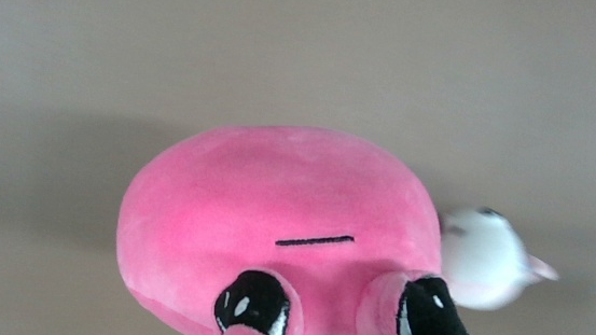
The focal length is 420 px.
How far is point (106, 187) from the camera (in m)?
0.489
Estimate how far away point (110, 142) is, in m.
0.476
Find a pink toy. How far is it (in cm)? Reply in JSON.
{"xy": [268, 239], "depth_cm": 18.5}
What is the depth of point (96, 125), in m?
0.468
